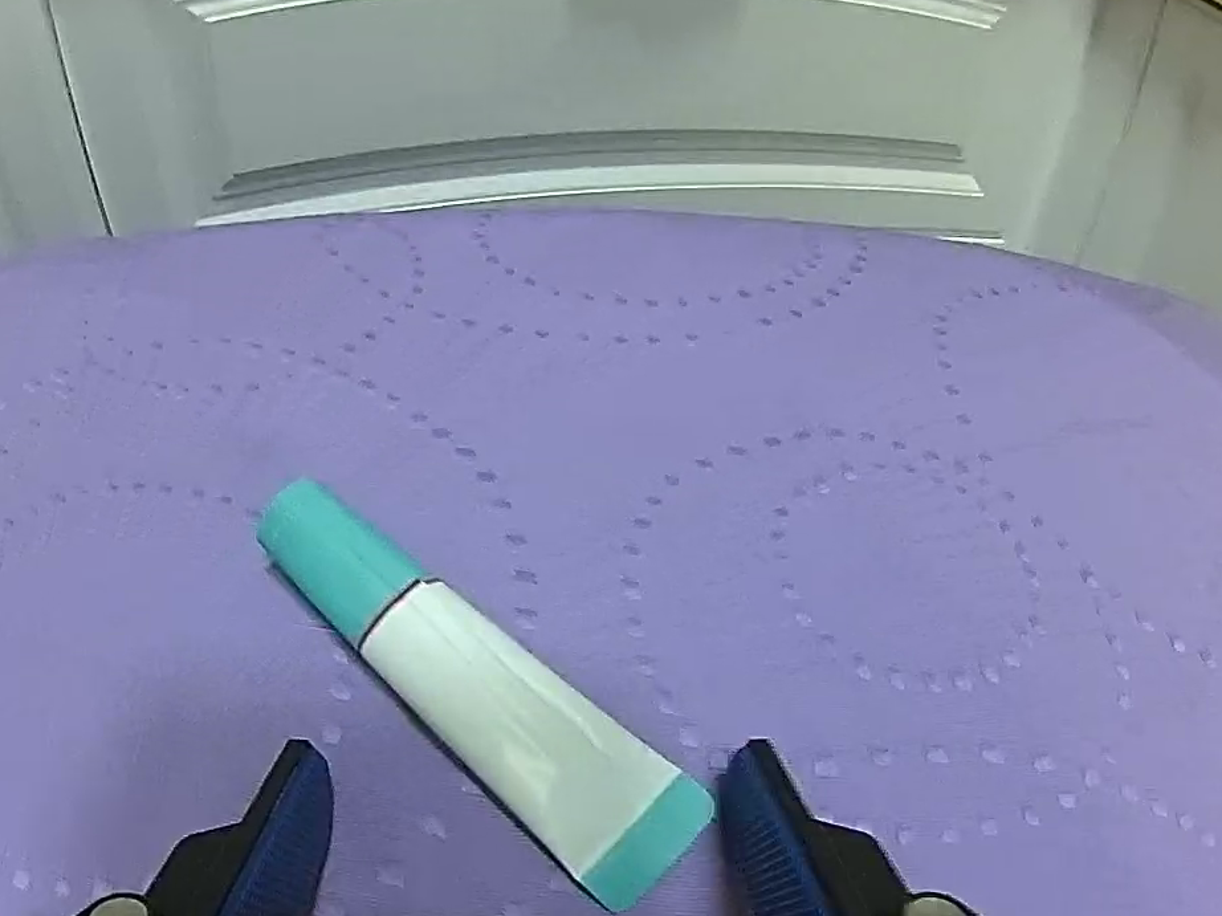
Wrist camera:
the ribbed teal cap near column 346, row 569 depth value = 0.134 m
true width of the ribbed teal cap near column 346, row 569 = 0.016 m
